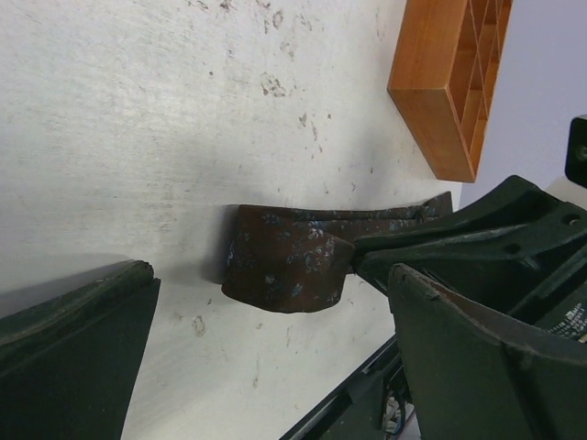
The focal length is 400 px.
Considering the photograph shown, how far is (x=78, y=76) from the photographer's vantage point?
11.8 centimetres

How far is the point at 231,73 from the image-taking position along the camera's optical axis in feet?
0.57

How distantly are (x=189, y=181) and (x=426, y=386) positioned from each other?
115mm

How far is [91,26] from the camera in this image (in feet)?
0.39

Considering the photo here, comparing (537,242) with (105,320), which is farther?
(537,242)

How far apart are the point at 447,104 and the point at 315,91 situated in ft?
0.51

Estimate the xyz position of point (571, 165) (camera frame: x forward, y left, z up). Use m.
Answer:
(0.247, -0.171, 0.033)

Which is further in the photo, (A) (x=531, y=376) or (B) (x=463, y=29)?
(B) (x=463, y=29)

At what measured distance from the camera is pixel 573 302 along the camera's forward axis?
0.699ft

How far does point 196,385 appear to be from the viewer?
18.9 cm

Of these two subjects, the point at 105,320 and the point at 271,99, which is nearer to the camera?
the point at 105,320

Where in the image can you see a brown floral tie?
(285,267)

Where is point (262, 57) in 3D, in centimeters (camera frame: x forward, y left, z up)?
(19.2, 1.5, 7.9)

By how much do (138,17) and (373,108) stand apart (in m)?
0.22

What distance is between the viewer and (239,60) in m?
0.18

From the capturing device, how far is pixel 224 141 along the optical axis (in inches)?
7.03

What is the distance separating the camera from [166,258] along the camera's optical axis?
160mm

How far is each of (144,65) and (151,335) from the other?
0.340ft
